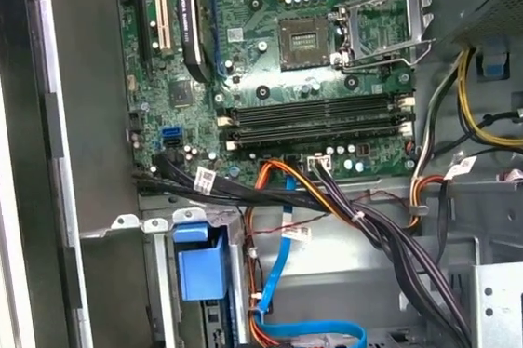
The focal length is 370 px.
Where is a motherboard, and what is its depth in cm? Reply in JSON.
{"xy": [241, 80], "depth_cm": 32.1}
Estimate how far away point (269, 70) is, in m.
0.32
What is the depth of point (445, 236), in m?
0.25
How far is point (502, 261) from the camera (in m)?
0.21
